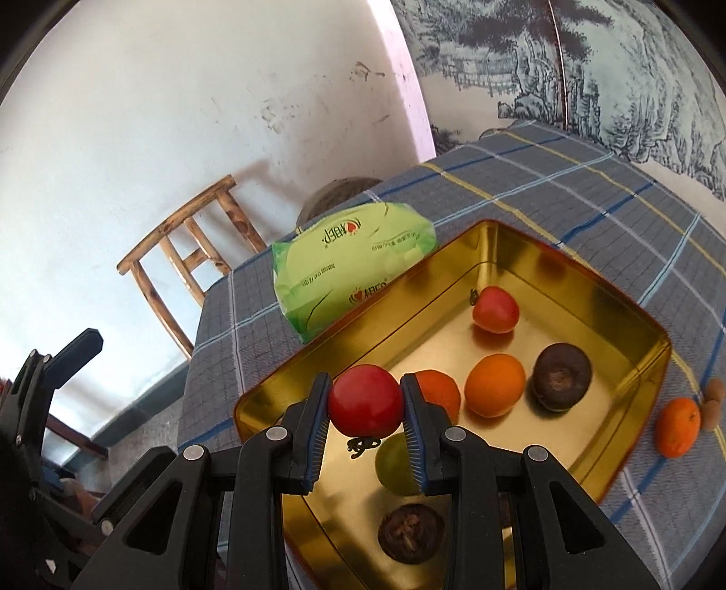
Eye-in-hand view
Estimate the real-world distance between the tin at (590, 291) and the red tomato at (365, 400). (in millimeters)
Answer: about 168 millimetres
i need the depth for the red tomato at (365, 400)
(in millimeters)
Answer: about 102 millimetres
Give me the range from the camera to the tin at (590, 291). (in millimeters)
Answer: about 146 millimetres
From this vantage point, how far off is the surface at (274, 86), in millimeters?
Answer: about 594 millimetres
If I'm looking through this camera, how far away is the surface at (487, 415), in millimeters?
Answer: about 144 millimetres
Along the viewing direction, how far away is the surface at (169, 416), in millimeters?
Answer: about 1051 millimetres
